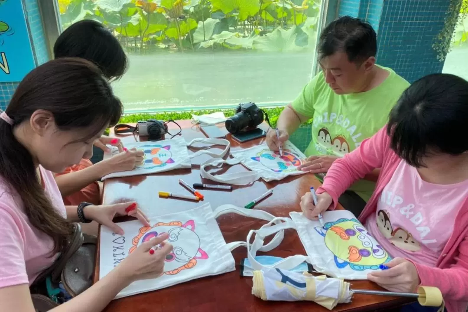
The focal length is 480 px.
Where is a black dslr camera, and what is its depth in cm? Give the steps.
Position in the image: (245, 118)
Endpoints: (226, 128), (261, 109)
Size in pixels = sqrt((261 - 226)**2 + (128 - 109)**2) = 40 px
True size ~ 16.1 cm
Depth = focal length * true size / size in pixels = 480 * 16.1 / 40 = 193.2 cm
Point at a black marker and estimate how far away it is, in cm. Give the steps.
Position in the image: (212, 186)
Endpoints: (193, 185), (232, 188)
Size in pixels = sqrt((232 - 193)**2 + (188 - 185)**2) = 39 px
True size ~ 12.5 cm
Depth = focal length * true size / size in pixels = 480 * 12.5 / 39 = 153.8 cm
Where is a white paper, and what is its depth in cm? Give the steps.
Position in the image: (210, 118)
Endpoints: (193, 118), (227, 118)
Size in pixels = 227 - 193 = 34 px
True size ~ 15.2 cm
Depth = focal length * true size / size in pixels = 480 * 15.2 / 34 = 214.6 cm
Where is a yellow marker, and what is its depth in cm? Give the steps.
Position in the image: (177, 196)
Endpoints: (159, 193), (199, 199)
Size in pixels = sqrt((199 - 159)**2 + (199 - 193)**2) = 40 px
True size ~ 12.5 cm
Depth = focal length * true size / size in pixels = 480 * 12.5 / 40 = 150.0 cm
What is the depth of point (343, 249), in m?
1.285
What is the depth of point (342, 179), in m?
1.568
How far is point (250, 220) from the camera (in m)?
1.382
